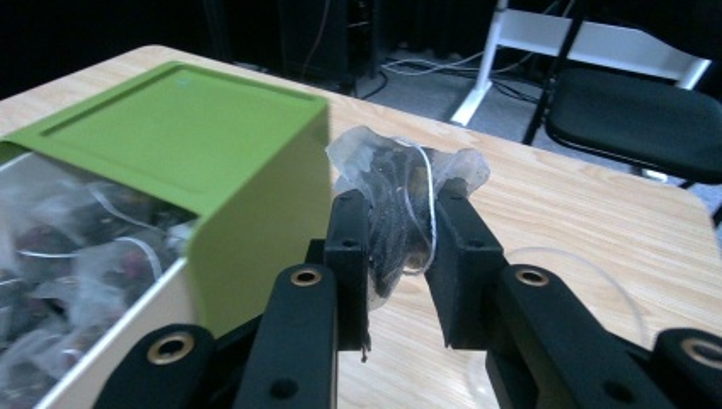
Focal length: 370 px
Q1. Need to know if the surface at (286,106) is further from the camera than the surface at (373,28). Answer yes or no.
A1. no

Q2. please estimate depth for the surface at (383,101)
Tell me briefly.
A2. The surface at (383,101) lies at roughly 173 cm from the camera.

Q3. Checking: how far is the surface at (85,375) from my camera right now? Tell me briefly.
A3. The z-distance from the camera to the surface at (85,375) is 13 cm.

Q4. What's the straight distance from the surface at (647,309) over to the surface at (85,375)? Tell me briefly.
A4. As the crow flies, the surface at (647,309) to the surface at (85,375) is 35 cm.

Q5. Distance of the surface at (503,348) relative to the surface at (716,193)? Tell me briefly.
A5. A string stretched from the surface at (716,193) to the surface at (503,348) would measure 170 cm.

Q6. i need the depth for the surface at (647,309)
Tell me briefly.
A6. From where the picture was taken, the surface at (647,309) is about 28 cm away.

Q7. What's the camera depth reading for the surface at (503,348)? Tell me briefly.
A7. In this image, the depth of the surface at (503,348) is roughly 7 cm.

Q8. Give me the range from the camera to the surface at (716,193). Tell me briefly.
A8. Seen from the camera, the surface at (716,193) lies at a depth of 127 cm.

